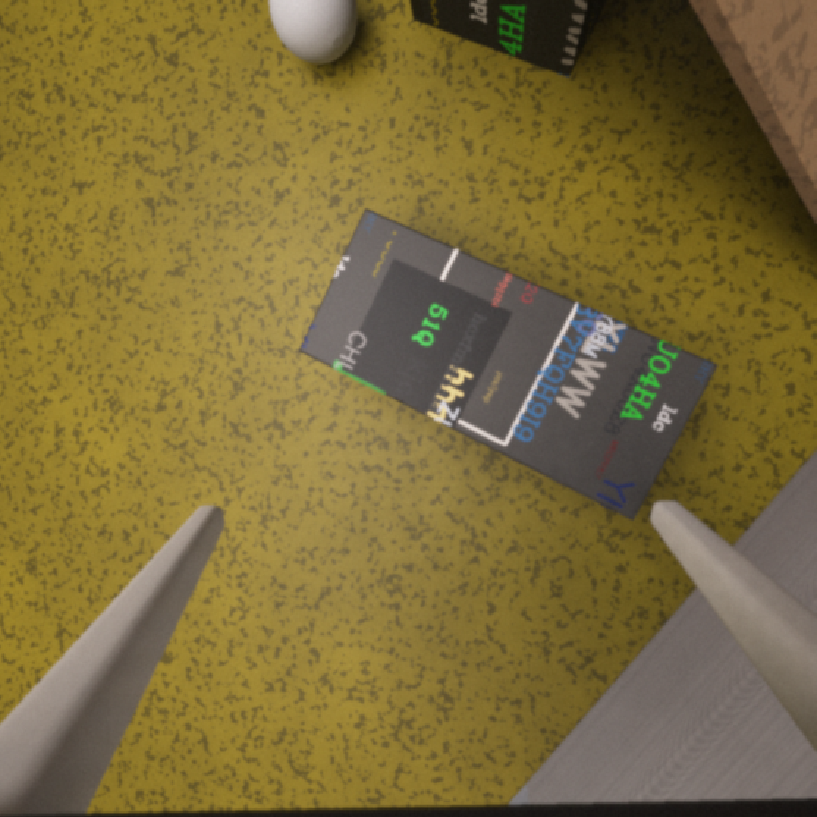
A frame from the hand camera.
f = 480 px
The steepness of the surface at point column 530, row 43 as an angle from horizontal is 90 deg.
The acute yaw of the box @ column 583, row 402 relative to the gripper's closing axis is 27 deg.
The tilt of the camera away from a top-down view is 9 deg.
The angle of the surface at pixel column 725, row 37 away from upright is 0 deg.
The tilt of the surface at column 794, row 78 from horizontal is 42 deg.
